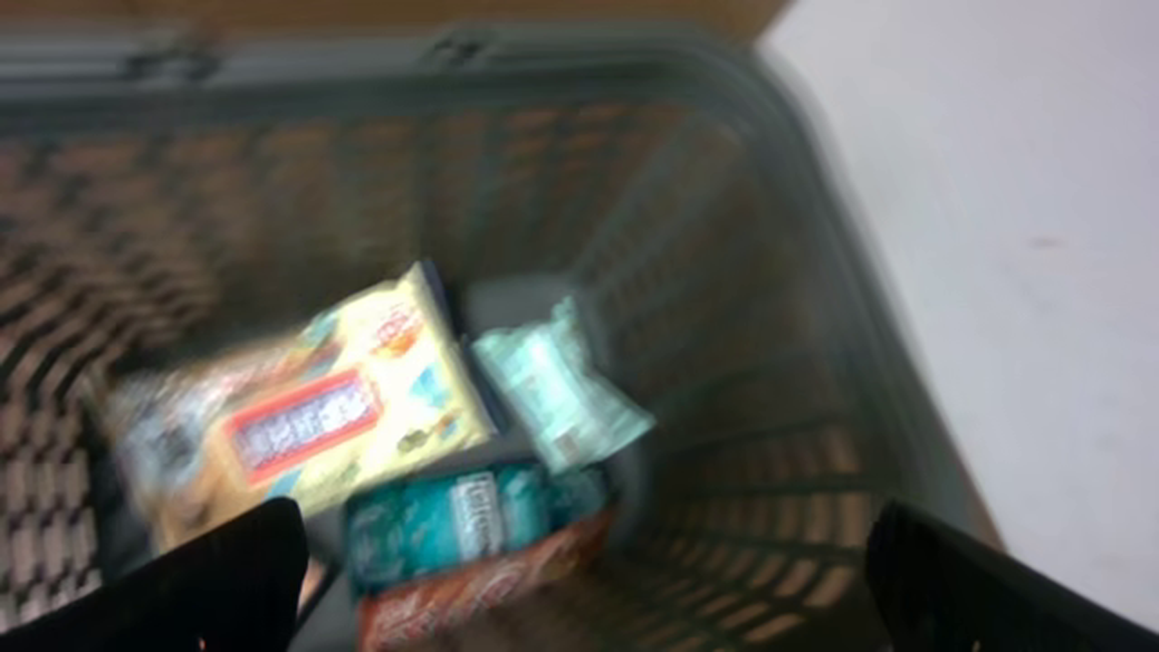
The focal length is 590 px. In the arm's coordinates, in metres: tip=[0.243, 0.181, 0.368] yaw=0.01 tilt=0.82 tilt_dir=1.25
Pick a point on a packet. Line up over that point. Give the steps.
Packet: pixel (308, 415)
Going straight down, the gripper lands at: (420, 515)
Gap right in the picture ≈ -0.074 m
Gap up in the picture ≈ 0.061 m
Picture right, in the arm's axes = (cos(yaw), sin(yaw)) = (cos(0.01), sin(0.01)) = (1.000, 0.010)
Picture up, in the arm's axes = (-sin(yaw), cos(yaw)) = (-0.010, 1.000)
Move = gap right × picture right + gap up × picture up = -0.074 × (1.000, 0.010) + 0.061 × (-0.010, 1.000) = (-0.075, 0.060) m
Target = tip + move = (0.243, 0.181) + (-0.075, 0.060) = (0.168, 0.241) m
Distance to move = √((-0.075)² + 0.060²) = 0.096 m
Lined up before moving (within 0.02 m)? 0.096 ≥ 0.02, so no
